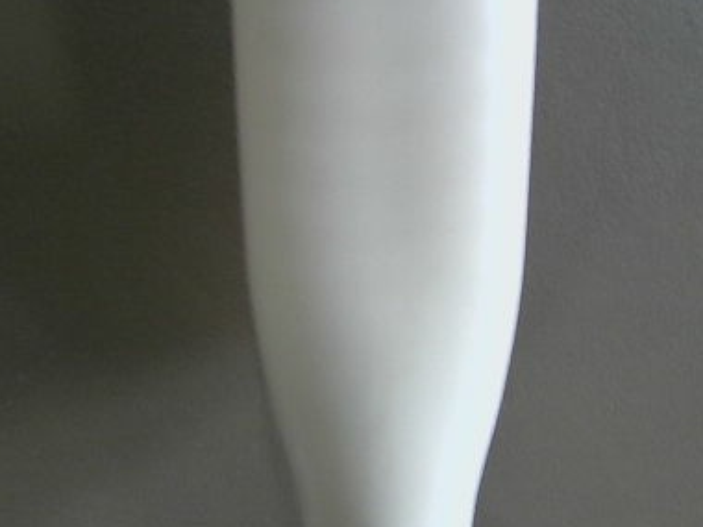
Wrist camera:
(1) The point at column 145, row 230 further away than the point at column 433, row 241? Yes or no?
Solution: yes
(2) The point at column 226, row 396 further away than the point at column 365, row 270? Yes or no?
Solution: yes
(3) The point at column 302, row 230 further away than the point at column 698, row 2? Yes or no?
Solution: no
